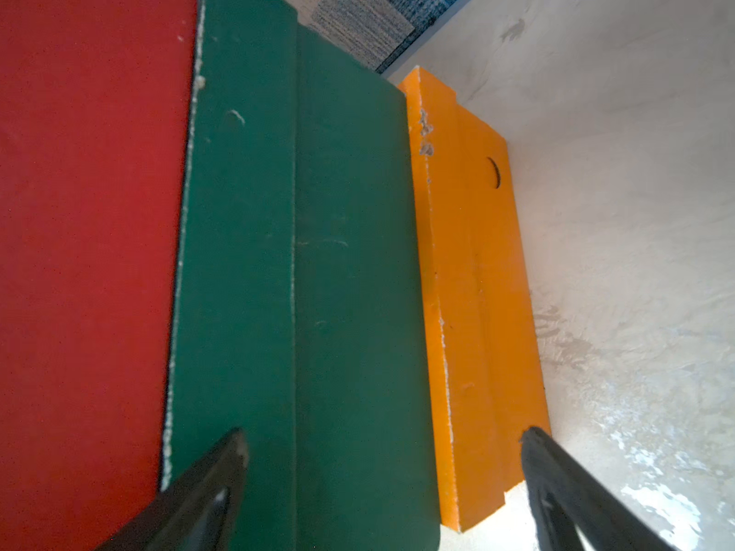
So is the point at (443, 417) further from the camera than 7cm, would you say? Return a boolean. true
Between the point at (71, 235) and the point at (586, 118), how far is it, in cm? approx. 29.5cm
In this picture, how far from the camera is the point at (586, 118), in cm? approx. 22.0cm
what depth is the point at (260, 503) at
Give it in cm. approx. 10.4cm
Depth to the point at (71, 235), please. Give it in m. approx. 0.091m
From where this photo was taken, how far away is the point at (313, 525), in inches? approx. 4.7in
